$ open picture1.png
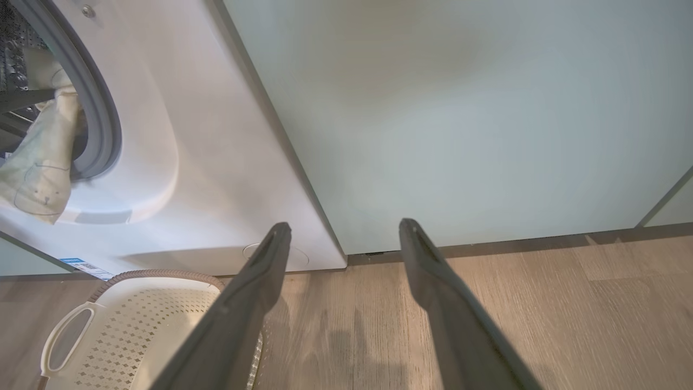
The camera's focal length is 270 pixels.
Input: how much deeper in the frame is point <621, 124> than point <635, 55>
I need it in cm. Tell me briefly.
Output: Just about 4.3 cm.
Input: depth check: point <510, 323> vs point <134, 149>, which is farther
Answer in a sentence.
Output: Point <510, 323> is farther.
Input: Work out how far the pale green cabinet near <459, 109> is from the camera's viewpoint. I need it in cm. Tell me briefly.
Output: Estimated at 21.9 cm.
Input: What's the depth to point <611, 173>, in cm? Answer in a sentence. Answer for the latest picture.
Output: Its depth is about 26.5 cm.
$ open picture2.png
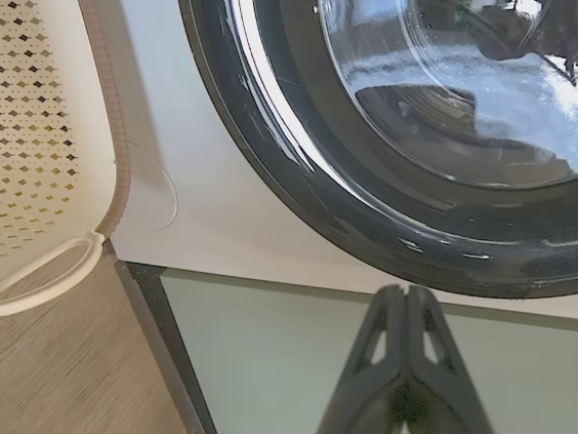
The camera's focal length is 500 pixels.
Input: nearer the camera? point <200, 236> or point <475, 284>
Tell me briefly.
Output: Point <475, 284>, by the look of it.
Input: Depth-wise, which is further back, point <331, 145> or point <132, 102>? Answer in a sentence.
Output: I think point <132, 102>.
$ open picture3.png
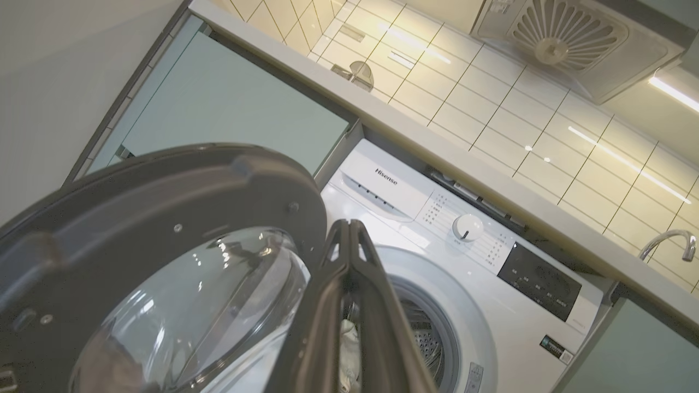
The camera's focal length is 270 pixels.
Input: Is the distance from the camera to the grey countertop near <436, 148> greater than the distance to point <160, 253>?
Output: yes
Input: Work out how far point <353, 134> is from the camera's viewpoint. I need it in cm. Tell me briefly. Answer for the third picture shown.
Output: Approximately 60.5 cm.
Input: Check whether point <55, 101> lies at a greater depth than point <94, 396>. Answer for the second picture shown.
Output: no
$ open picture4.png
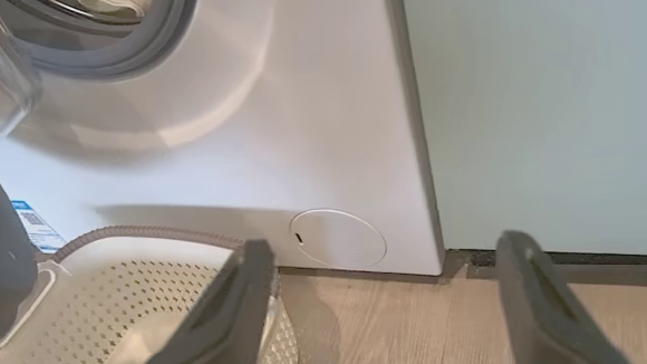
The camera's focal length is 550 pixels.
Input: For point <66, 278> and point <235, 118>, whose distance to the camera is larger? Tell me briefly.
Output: Point <66, 278>.
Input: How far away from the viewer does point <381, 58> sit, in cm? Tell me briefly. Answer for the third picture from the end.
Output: Looks like 40.6 cm.
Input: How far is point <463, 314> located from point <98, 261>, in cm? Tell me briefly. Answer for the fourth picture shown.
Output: About 41.1 cm, straight-line.
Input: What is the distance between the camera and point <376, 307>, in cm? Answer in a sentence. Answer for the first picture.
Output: It's 43.2 cm away.
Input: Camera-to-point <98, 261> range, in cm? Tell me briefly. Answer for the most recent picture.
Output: 64.4 cm from the camera.
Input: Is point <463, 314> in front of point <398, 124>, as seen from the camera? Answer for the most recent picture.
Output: no
